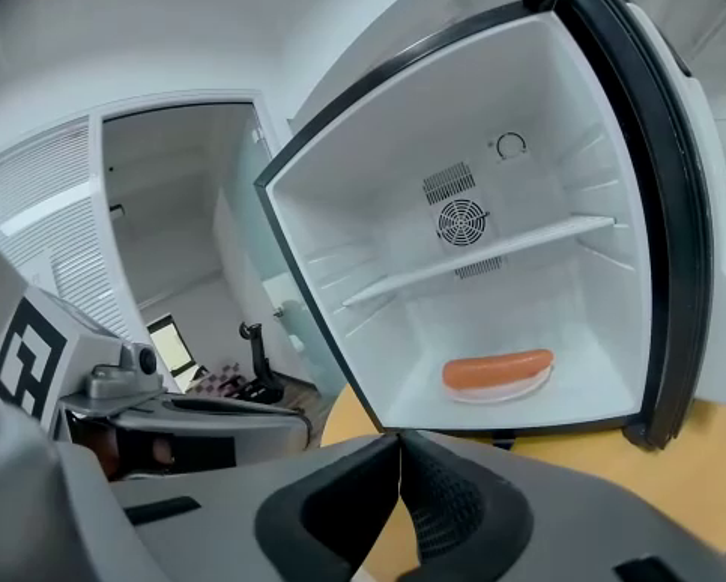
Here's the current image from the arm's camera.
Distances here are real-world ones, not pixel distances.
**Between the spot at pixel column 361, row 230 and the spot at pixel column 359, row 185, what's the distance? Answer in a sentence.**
From the spot at pixel column 361, row 230 to the spot at pixel column 359, row 185 it is 84 mm.

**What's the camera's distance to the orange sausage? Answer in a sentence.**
From where the picture was taken, the orange sausage is about 287 mm away.

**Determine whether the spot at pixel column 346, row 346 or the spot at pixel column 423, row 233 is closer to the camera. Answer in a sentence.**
Of the spot at pixel column 346, row 346 and the spot at pixel column 423, row 233, nearest the camera position is the spot at pixel column 346, row 346.

